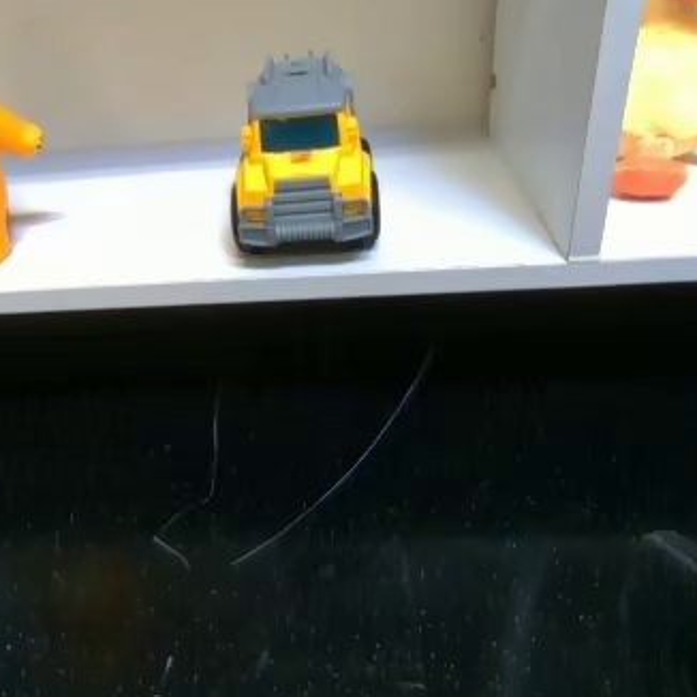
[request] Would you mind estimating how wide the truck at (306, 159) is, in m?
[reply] Around 0.05 metres, I'd say.
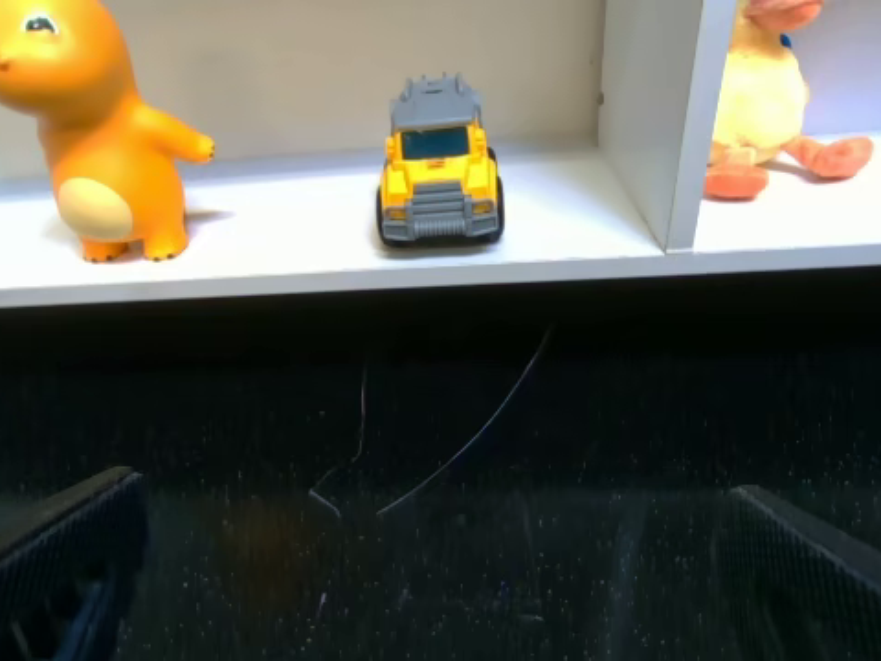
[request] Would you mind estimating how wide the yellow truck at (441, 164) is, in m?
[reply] Around 0.05 metres, I'd say.
